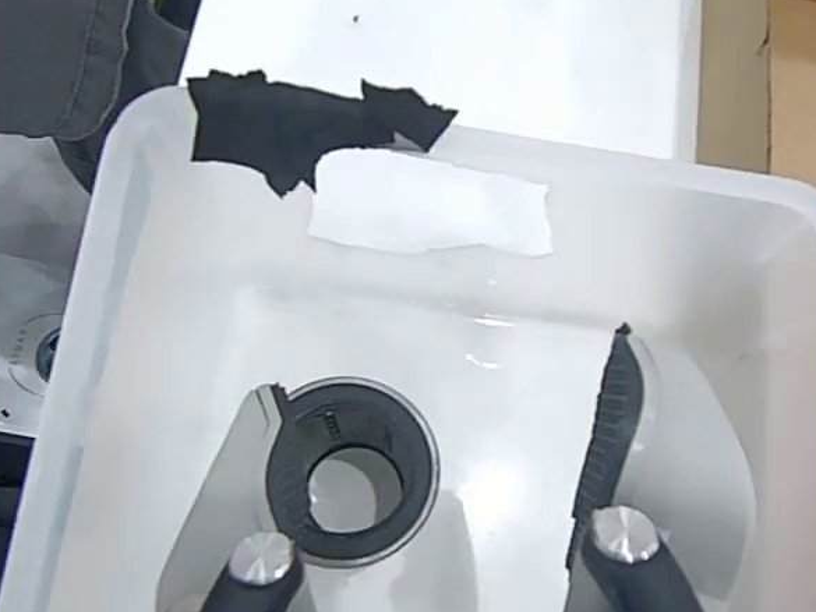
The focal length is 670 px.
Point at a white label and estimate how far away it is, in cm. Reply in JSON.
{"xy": [426, 220], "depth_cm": 21.0}
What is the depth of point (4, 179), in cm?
81.6
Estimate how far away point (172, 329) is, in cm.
25.0
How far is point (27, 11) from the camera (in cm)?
30.8
